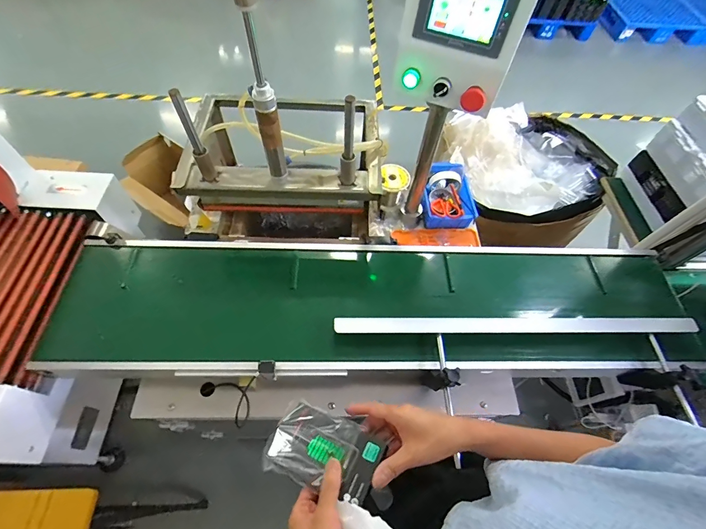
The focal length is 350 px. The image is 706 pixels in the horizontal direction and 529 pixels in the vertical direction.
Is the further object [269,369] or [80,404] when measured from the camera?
[80,404]

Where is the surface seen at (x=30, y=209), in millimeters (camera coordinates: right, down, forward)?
(-761, -129, 833)

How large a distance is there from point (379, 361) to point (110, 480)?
42.92 inches

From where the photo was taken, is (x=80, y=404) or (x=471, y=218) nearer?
(x=471, y=218)

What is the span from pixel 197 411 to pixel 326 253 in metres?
0.43

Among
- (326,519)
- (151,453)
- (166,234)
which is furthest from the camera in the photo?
(166,234)

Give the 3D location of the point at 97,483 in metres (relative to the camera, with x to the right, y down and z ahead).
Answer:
(-0.829, 0.711, 1.142)

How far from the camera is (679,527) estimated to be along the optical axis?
0.706 feet

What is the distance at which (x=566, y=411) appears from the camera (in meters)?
1.28

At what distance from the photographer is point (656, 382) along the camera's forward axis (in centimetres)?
68.4

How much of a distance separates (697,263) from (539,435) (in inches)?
35.09

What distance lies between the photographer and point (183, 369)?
68.0 cm

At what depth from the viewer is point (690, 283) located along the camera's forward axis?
857 millimetres

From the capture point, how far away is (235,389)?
0.73 m

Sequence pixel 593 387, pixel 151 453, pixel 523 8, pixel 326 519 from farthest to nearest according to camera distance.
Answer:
pixel 151 453 → pixel 593 387 → pixel 523 8 → pixel 326 519

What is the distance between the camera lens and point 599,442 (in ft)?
1.33

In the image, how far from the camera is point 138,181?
1590mm

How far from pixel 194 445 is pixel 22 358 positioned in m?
0.73

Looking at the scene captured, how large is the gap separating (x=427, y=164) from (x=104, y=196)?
31.54 inches

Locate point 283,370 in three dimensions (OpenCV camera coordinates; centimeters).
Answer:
(-13.7, 20.7, 68.2)

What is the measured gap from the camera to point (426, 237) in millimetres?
944

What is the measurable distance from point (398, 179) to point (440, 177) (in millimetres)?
115

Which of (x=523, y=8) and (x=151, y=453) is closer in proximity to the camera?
(x=523, y=8)
